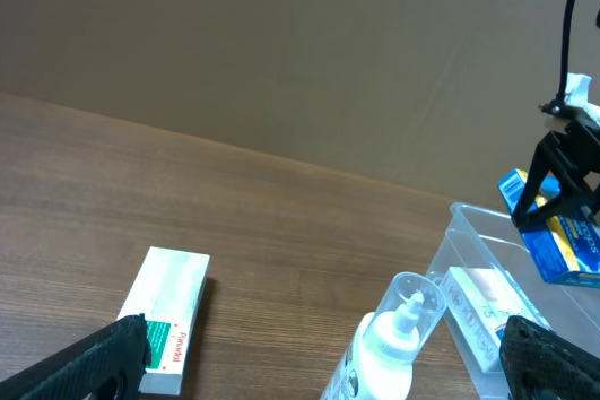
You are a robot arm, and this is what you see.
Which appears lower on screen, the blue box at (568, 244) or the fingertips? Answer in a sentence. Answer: The fingertips are lower in the picture.
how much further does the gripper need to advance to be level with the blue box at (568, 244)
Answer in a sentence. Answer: The blue box at (568, 244) lies ahead of the gripper tips, along the gripper axis, by 202 mm.
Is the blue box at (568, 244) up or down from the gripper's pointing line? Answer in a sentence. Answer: In the gripper's own frame, pointing straight at the blue box at (568, 244) requires the gripper to move down.
